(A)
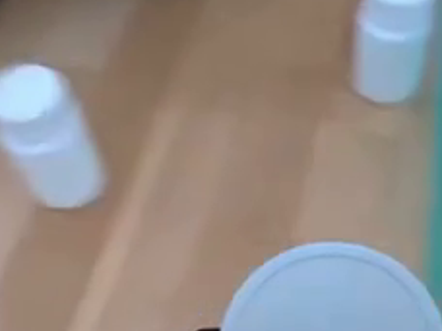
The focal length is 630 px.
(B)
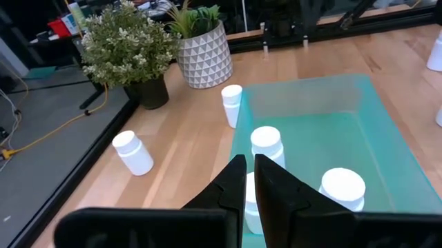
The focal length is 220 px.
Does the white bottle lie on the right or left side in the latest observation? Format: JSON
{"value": "left"}
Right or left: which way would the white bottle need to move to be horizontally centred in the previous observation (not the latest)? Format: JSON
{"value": "right"}
